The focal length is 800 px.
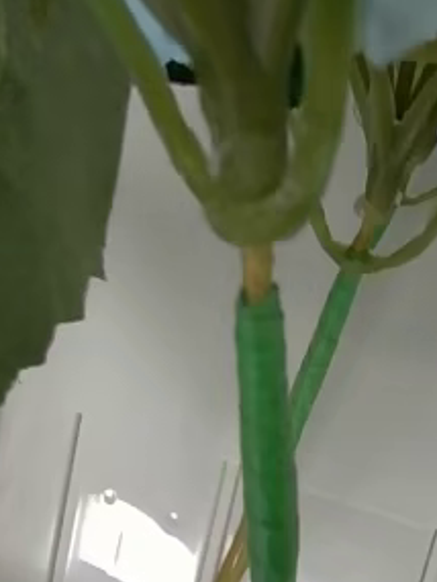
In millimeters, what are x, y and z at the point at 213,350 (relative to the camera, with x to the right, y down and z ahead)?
(-1, 17, 223)

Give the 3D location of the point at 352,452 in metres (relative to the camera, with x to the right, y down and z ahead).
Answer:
(0.036, 0.043, 0.211)

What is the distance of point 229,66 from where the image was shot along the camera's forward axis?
73 millimetres

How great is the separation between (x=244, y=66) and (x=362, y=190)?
5.27 inches

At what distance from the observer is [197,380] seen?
225 mm

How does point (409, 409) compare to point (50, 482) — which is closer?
point (409, 409)

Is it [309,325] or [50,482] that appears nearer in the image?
[309,325]

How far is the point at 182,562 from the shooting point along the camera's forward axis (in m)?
0.231

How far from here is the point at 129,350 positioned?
0.232m

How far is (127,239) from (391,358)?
81mm

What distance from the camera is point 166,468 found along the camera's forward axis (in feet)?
0.756

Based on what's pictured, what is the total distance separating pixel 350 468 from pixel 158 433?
56 mm

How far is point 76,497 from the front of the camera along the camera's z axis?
0.791 ft

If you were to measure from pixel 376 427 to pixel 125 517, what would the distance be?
8.1 centimetres

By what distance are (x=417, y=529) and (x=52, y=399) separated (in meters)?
0.112

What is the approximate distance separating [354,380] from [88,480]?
0.087 meters

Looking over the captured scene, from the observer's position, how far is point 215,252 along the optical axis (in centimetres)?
22.1

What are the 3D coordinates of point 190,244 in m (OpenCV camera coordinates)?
(-0.007, -0.013, 0.224)

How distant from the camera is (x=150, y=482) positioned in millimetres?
233

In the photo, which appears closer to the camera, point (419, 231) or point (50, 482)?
point (419, 231)

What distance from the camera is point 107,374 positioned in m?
0.235
